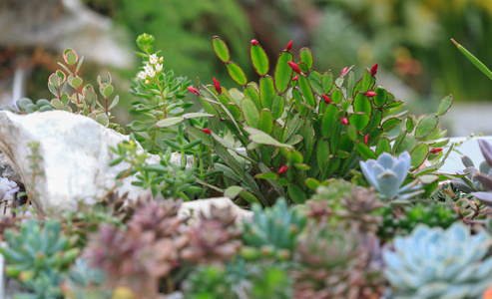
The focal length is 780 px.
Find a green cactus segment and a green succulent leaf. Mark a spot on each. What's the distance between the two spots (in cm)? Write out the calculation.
Green cactus segment: at (264, 139), depth ≈ 58.3 cm
Green succulent leaf: at (283, 72), depth ≈ 63.7 cm
Offset in the image plane ≈ 5.8 cm
Depth offset = 63.7 - 58.3 = 5.4 cm
Straight-line distance = √(offset in the image plane² + depth offset²) = √(5.8² + 5.4²) = 7.9 cm
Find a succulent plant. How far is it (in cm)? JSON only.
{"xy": [413, 218], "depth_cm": 53.8}
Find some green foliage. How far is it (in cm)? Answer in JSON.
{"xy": [306, 126], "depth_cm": 63.9}
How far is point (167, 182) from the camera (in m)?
0.61
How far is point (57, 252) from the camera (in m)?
0.50
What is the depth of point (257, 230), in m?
0.49
